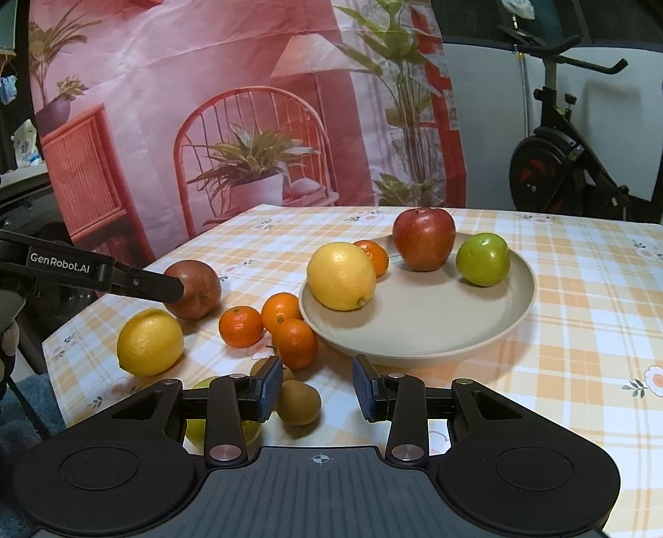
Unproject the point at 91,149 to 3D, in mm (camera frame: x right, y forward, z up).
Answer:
(-574, 543, 305)

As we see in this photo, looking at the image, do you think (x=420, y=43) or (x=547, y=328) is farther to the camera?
(x=420, y=43)

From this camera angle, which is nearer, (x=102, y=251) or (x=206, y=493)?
(x=206, y=493)

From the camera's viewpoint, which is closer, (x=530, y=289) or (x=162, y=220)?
(x=530, y=289)

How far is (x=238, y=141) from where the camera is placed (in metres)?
0.704

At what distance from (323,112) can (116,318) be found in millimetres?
696

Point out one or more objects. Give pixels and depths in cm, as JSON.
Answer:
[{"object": "lemon", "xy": [341, 276], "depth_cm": 23.7}, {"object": "green apple", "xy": [483, 260], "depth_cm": 22.9}, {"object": "beige plate", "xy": [419, 331], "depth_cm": 21.8}, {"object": "dark red apple", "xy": [195, 290], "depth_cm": 27.8}]

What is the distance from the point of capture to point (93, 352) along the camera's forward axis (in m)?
0.278

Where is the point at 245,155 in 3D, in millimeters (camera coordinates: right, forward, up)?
(-212, 723, 288)

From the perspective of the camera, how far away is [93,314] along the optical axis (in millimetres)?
374

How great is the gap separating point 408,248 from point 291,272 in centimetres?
14.6

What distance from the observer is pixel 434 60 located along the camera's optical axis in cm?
81.0

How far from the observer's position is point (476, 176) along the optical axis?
141.0 cm

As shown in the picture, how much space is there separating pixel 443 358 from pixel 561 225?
0.334 m

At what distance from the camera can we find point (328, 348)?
224mm

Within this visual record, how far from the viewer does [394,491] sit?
44mm

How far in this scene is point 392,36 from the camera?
0.736 metres

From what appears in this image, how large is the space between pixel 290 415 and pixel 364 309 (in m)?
0.122
